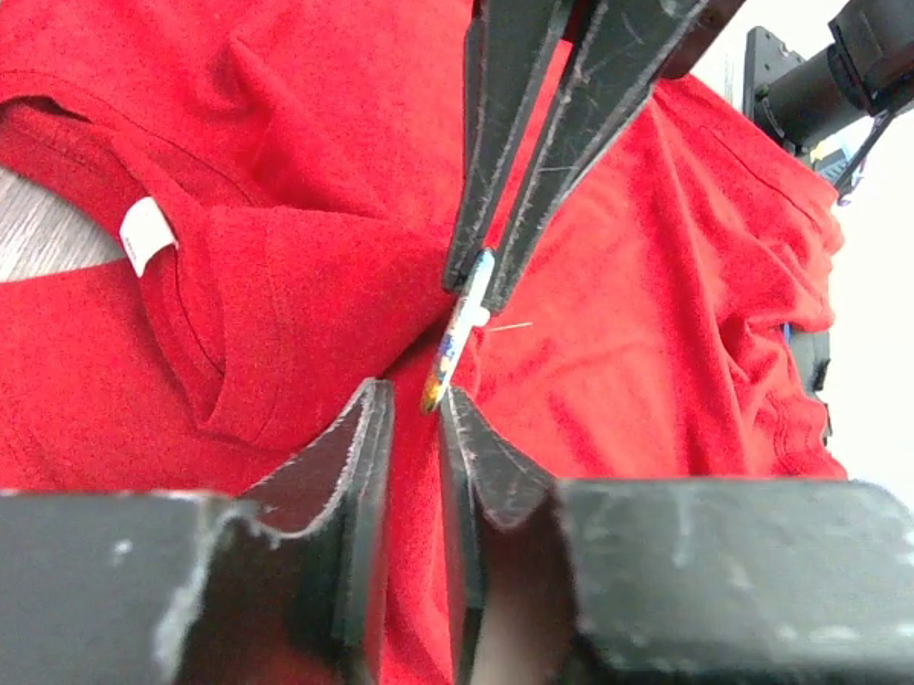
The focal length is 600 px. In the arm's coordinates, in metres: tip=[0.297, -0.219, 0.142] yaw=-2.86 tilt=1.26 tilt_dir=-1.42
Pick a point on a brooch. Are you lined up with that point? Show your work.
Brooch: at (457, 334)
Where the gripper would land, going straight down: (413, 395)
Gap right in the image ≈ 0.002 m
Gap up in the image ≈ 0.009 m
Image right, in the arm's axes = (cos(yaw), sin(yaw)) = (cos(-2.86), sin(-2.86)) = (-0.961, -0.278)
Image up, in the arm's axes = (-sin(yaw), cos(yaw)) = (0.278, -0.961)
Move = gap right × image right + gap up × image up = 0.002 × (-0.961, -0.278) + 0.009 × (0.278, -0.961) = (0.001, -0.009) m
New position = tip + move = (0.297, -0.219) + (0.001, -0.009) = (0.298, -0.228) m
Distance to move = √(0.001² + (-0.009)²) = 0.009 m
Lined up (within 0.02 m)? 0.009 < 0.02, so yes
